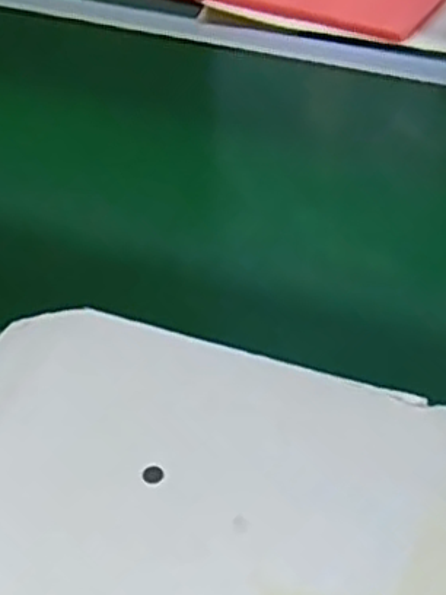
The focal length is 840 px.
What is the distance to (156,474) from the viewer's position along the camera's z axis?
0.420 m

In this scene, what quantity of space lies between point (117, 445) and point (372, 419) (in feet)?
0.440

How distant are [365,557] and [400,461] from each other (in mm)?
61

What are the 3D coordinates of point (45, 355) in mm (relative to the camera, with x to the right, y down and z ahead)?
(-101, 35, 489)

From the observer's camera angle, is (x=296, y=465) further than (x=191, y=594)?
Yes

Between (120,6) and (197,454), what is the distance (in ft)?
1.939

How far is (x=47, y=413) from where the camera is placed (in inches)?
17.84

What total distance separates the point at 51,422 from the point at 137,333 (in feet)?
0.249

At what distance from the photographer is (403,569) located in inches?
14.47

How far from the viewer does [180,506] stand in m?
0.403

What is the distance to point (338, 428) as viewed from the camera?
1.417ft

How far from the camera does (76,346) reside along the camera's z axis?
0.490 metres

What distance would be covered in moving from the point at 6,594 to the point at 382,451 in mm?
195

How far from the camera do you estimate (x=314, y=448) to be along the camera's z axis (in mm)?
424

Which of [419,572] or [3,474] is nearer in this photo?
[419,572]

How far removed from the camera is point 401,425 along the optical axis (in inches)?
17.01

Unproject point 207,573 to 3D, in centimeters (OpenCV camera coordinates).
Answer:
(-0.7, 12.6, 37.1)

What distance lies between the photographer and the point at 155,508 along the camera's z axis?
40.4cm

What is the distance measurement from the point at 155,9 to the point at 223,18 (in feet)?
0.220

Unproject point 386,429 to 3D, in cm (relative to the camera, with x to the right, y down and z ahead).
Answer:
(8.5, 6.9, 43.0)
